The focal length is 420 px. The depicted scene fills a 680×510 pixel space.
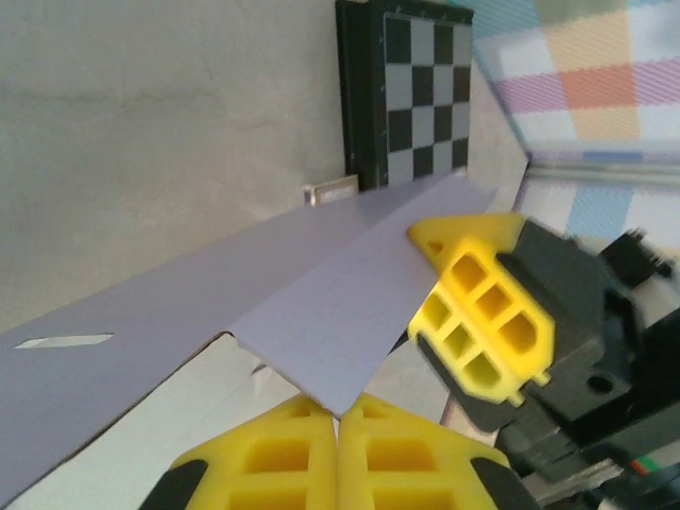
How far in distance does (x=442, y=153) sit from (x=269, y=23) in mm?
236

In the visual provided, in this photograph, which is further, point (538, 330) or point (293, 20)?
point (293, 20)

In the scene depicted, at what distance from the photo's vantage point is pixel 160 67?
276 millimetres

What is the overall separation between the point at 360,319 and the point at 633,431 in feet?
0.25

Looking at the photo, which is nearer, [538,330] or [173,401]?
[538,330]

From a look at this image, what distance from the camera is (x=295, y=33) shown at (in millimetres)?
348

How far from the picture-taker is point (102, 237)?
27.0 centimetres

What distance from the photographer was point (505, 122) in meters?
0.67

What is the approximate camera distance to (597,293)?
12.6cm

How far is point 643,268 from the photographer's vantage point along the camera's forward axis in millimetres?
182

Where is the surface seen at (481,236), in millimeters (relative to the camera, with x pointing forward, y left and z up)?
(132, -47, 6)

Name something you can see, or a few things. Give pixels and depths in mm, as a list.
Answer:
- paper box [320,308]: 107 mm
- checkerboard [420,86]: 417 mm

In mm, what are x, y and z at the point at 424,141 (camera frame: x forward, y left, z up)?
(441, -96, 121)

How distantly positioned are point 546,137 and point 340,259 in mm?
740

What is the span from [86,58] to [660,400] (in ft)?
1.01

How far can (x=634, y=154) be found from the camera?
26.98 inches

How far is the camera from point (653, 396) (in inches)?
4.16

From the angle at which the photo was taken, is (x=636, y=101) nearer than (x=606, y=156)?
Yes
